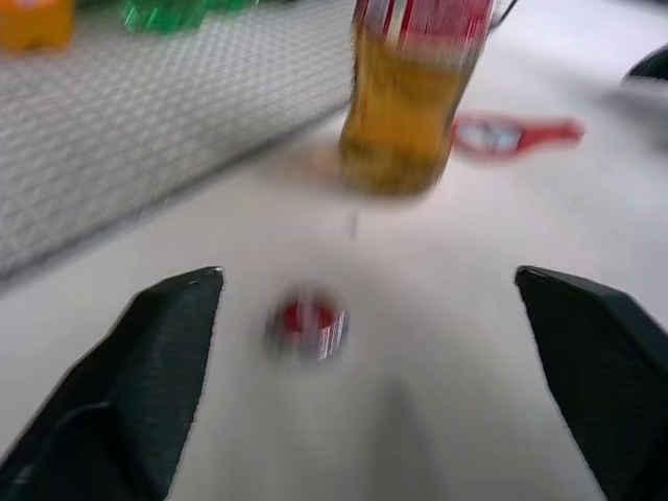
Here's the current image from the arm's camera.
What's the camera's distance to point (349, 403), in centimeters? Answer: 12.4 cm
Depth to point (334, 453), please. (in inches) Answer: 4.5 in
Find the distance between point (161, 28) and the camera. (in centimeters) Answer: 31.3 cm
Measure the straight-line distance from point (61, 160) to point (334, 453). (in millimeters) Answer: 179 mm
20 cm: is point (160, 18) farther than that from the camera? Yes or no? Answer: yes
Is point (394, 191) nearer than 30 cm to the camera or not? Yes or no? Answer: yes
